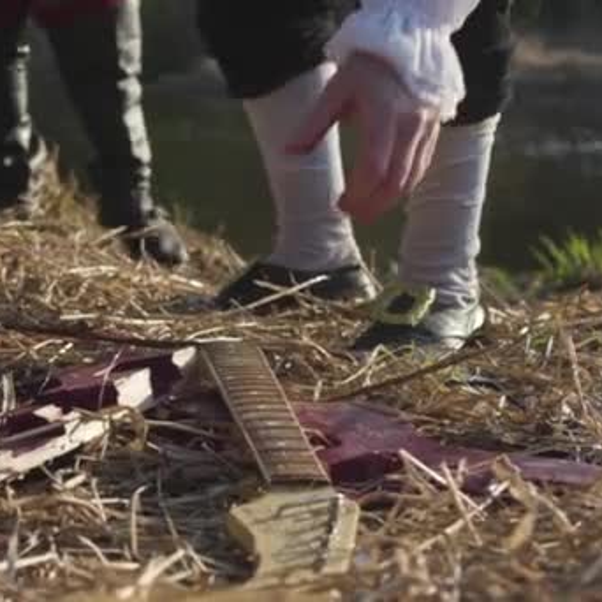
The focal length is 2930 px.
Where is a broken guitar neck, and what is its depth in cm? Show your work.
Position in the image: (289, 477)
Endpoints: (234, 344), (314, 579)
Span in pixels = sqrt((314 - 234)**2 + (579 - 344)**2) = 248 px
Physical span ~ 32.6 cm
Depth = focal length * physical span / span in pixels = 2930 * 32.6 / 248 = 385.2 cm
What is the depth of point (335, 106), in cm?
410.2
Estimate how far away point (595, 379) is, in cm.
450.3
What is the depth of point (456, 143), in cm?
495.9
